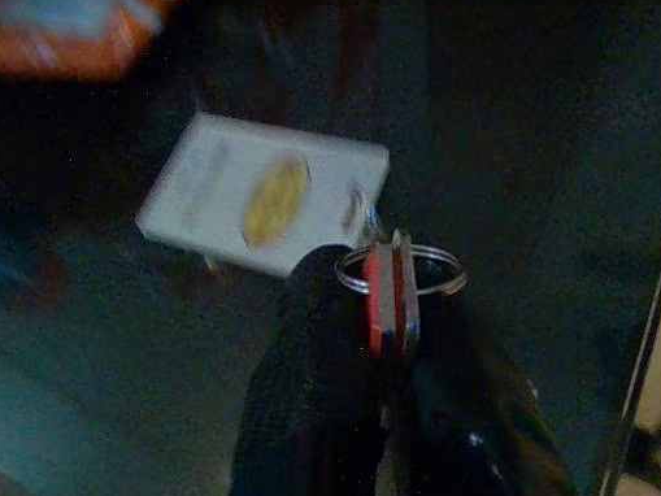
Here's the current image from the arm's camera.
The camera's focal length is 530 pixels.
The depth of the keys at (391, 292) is 69 mm.
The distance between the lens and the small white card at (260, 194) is 200 mm.
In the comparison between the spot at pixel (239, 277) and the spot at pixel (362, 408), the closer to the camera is the spot at pixel (362, 408).
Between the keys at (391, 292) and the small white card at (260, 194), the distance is 138 mm.
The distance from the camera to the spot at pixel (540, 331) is 166 mm.
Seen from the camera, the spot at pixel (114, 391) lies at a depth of 191 mm.
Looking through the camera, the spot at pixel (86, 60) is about 213 mm away.
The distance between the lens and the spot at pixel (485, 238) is 180 mm.
